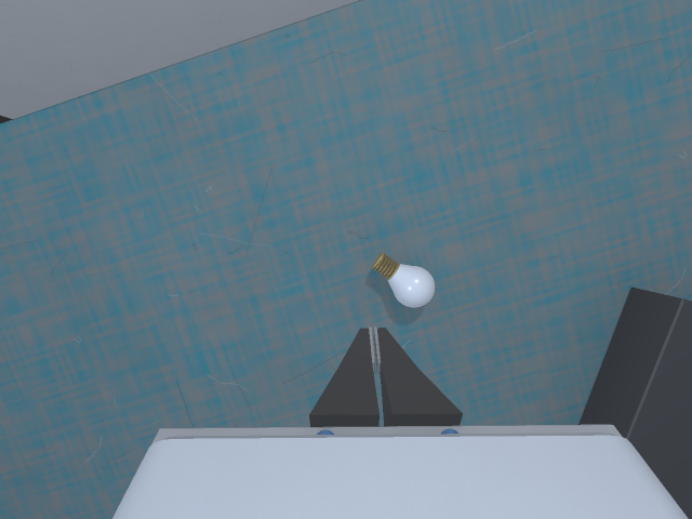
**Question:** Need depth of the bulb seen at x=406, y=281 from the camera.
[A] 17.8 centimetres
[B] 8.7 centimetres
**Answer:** [A] 17.8 centimetres

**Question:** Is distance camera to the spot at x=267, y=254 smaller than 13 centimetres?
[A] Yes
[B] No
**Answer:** [B] No

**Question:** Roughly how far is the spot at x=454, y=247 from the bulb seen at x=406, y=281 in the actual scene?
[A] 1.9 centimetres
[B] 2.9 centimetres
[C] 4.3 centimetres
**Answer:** [C] 4.3 centimetres

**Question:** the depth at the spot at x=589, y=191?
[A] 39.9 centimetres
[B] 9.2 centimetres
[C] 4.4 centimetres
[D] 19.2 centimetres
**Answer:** [D] 19.2 centimetres

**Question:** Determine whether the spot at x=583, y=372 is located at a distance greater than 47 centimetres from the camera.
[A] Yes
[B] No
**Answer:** [B] No

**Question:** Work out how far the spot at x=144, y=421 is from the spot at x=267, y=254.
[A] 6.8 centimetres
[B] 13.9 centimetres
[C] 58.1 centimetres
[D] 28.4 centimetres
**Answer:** [B] 13.9 centimetres

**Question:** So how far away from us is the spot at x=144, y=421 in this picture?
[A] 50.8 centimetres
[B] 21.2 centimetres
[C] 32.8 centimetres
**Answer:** [B] 21.2 centimetres

